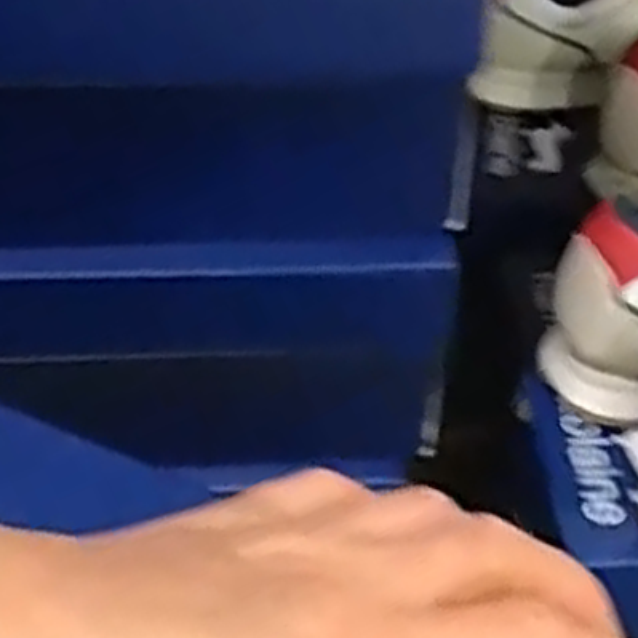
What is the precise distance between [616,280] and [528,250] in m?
0.18

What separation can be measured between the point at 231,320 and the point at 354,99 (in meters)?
0.10

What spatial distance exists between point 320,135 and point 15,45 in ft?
0.39

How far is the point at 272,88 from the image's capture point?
0.48 m

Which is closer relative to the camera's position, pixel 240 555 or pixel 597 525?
pixel 240 555

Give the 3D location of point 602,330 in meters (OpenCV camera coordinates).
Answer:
(0.143, 0.006, 0.632)

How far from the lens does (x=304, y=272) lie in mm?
523

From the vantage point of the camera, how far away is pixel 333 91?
1.596 feet

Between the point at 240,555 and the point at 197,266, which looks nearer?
the point at 240,555

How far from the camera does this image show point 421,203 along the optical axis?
1.748 ft

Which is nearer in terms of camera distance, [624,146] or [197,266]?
[197,266]

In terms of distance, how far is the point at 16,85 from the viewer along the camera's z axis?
465mm

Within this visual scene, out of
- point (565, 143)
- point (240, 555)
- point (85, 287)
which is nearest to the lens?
point (240, 555)

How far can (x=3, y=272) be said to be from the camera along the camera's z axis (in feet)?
1.71

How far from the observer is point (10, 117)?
48.0 cm

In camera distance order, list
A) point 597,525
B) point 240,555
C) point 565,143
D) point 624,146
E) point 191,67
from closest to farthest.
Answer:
point 240,555 < point 191,67 < point 597,525 < point 624,146 < point 565,143

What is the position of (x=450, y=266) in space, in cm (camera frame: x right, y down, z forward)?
(5.5, -2.2, 52.5)

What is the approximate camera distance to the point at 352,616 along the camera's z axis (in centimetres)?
22.7

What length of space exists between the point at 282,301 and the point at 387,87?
9.9 centimetres

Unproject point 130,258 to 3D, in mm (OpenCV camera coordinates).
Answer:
(-76, -25, 526)

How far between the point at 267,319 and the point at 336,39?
0.12m

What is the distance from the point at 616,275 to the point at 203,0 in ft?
0.87

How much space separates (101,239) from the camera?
53.3cm
